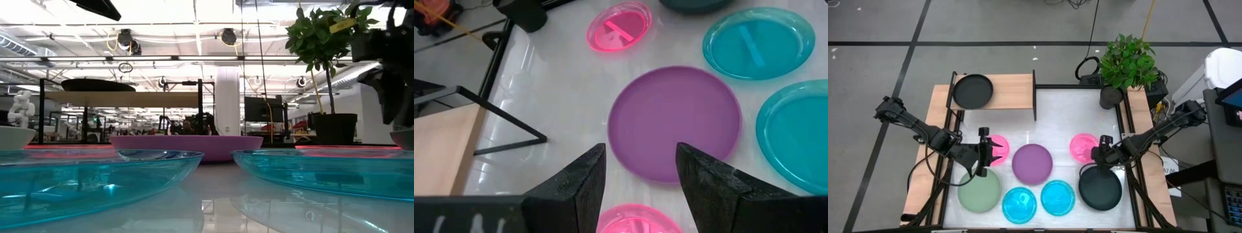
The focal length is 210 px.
- Please say distance from gripper finger tip until the purple plate seen at [672, 122]. (in centimetres)
- 23.3 cm
